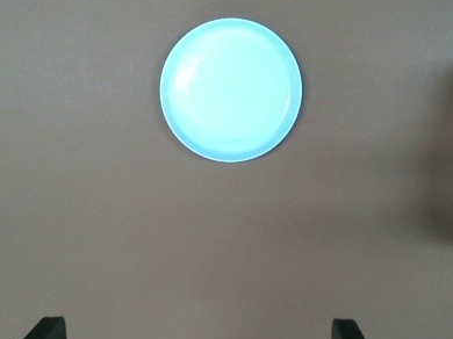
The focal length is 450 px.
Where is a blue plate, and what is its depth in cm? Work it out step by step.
Pixel: (231, 87)
Endpoints: (231, 19), (231, 161)
Span in pixels = 161 − 19 = 142 px
Real span ≈ 18.6 cm
Depth = focal length × real span ÷ span in pixels = 450 × 18.6 ÷ 142 = 58.9 cm
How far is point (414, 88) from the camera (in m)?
0.600
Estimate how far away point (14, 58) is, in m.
0.608
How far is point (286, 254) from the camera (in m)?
0.639
